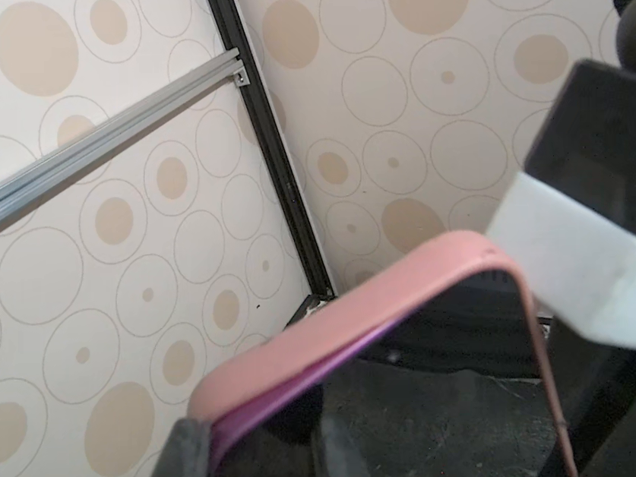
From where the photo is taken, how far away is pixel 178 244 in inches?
29.35

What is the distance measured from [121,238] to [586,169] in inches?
25.31

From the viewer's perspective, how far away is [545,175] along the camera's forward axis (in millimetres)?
110

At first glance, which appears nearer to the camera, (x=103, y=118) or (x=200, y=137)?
(x=103, y=118)

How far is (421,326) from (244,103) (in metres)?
0.795

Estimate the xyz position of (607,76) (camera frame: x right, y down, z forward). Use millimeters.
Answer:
(54, -29, 101)

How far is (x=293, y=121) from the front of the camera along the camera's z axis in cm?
85.7

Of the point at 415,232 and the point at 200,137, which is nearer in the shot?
the point at 200,137

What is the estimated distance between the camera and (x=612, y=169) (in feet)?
0.326

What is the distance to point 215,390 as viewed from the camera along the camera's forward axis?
98 millimetres

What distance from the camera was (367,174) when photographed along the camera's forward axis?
2.761 feet

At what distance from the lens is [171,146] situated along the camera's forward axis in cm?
72.4

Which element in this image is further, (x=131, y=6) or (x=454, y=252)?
(x=131, y=6)

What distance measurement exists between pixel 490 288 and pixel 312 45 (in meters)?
0.719

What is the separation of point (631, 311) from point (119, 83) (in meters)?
0.667

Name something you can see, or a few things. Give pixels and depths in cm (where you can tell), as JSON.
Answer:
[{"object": "pink case", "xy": [324, 319], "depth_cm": 10.1}, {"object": "phone", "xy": [427, 390]}]

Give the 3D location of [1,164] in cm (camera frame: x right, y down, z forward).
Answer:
(-35.4, -7.6, 52.7)

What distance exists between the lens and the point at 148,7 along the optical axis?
0.680 meters
